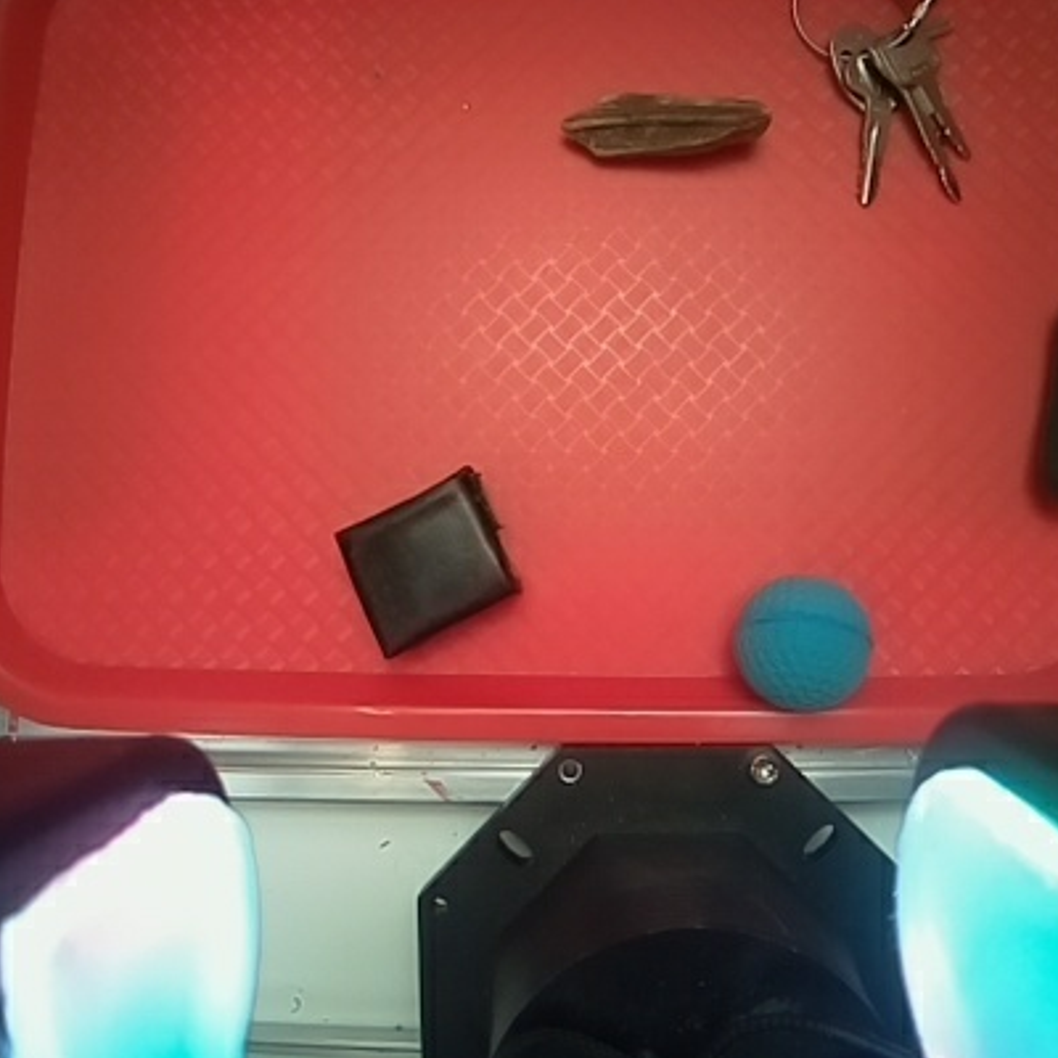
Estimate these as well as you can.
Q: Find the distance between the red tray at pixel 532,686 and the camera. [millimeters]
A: 284 mm
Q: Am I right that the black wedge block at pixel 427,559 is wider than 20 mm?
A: Yes
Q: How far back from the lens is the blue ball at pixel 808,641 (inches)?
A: 10.2 in
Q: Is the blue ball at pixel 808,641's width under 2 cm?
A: No
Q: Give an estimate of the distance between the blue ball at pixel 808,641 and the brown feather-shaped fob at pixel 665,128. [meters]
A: 0.177 m
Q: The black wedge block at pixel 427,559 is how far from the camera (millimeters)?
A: 278 mm
